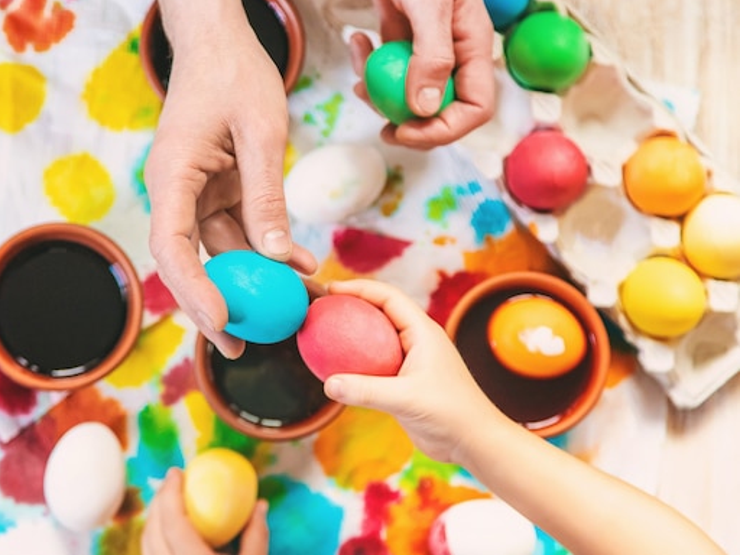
the surface at (148, 12) to the yellow egg at pixel (536, 337) dist ... 30 cm
the pink egg at pixel (349, 338) observed depth ... 62 cm
spatial distance the white egg at pixel (85, 477) to the brown clay bowl at pixel (29, 249) ... 13 cm
the white egg at pixel (85, 477) depth from viewpoint ... 71 cm
the surface at (717, 265) compared to the blue dyed egg at pixel (259, 295), nearer ... the blue dyed egg at pixel (259, 295)
d(the blue dyed egg at pixel (259, 295), the bowl of dark dye at pixel (58, 307)) ... 17 cm
